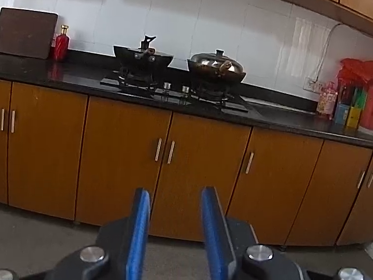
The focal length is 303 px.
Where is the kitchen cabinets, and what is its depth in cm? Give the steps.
Location: (123, 147)
Edge pixels: (80, 158), (158, 173)
Apparent size = sqrt((158 - 80)**2 + (173 - 158)**2) = 79 px
Actual size ~ 37.2 cm
Distance from the camera = focal length * actual size / apparent size = 303 * 37.2 / 79 = 142.7 cm
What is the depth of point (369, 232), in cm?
162.6
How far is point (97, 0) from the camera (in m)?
1.714
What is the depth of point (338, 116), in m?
1.817
